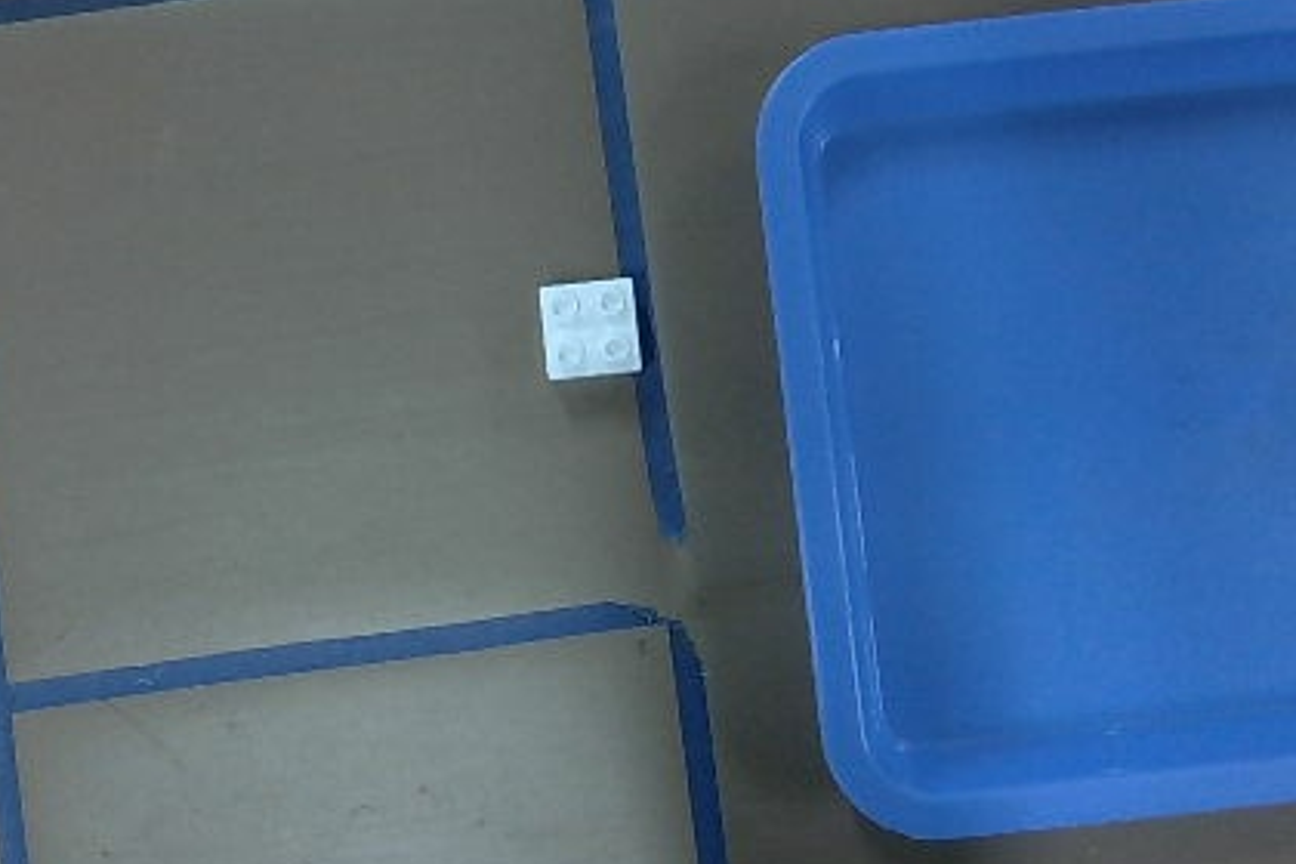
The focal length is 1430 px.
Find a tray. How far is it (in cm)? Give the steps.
Pixel: (1186, 310)
Edge pixels: (1170, 4), (1253, 802)
Span in pixels = √((1253 − 1170)² + (802 − 4)²) = 802 px
Actual span ≈ 26.6 cm
Depth = focal length × actual span / span in pixels = 1430 × 26.6 / 802 = 47.4 cm
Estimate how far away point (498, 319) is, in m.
0.503
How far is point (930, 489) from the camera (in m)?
0.499
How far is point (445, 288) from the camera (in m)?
0.503
